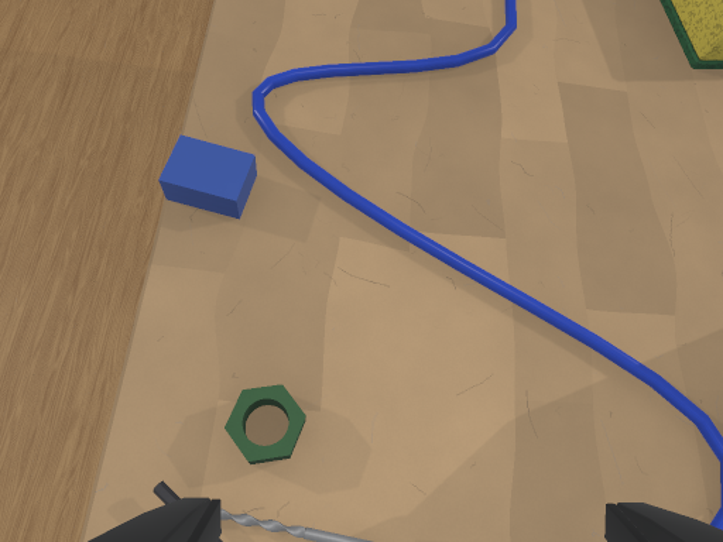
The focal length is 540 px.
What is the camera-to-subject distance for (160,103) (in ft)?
4.214

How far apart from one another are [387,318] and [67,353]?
3.236 ft

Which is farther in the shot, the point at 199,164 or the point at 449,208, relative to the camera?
the point at 449,208

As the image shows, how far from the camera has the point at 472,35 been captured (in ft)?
1.015

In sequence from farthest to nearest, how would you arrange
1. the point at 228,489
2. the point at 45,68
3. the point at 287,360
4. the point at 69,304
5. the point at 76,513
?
the point at 45,68 > the point at 69,304 > the point at 76,513 > the point at 287,360 > the point at 228,489

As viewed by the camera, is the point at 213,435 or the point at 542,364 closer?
the point at 213,435

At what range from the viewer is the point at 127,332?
3.473ft

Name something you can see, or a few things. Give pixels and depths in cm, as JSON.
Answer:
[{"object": "nut", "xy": [254, 402], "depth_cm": 20.2}, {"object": "block", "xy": [209, 177], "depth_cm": 23.4}]

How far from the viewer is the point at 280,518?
19.8cm

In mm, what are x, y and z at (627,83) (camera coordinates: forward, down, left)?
(308, -106, -151)

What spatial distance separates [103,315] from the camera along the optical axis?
106.6 centimetres

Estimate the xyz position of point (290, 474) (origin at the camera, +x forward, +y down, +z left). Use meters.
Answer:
(0.205, 0.077, 0.027)

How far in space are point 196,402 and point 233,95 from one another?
0.501 feet

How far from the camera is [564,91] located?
11.82 inches

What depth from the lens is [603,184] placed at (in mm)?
277

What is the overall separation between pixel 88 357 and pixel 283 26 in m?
0.924

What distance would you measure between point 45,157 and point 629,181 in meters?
1.250

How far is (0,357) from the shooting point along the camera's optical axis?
3.322 feet
